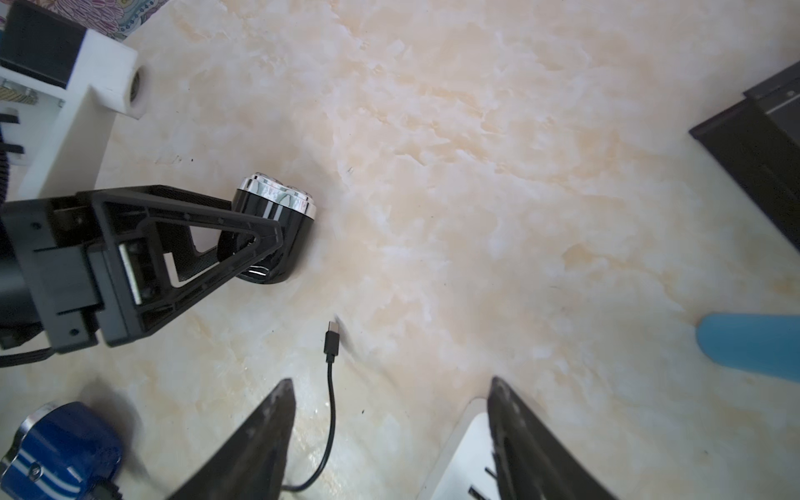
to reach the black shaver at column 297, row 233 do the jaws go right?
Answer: no
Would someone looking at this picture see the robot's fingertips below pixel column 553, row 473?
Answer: no
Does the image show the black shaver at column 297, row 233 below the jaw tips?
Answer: no
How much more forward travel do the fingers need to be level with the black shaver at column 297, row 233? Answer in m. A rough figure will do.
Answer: around 0.11m
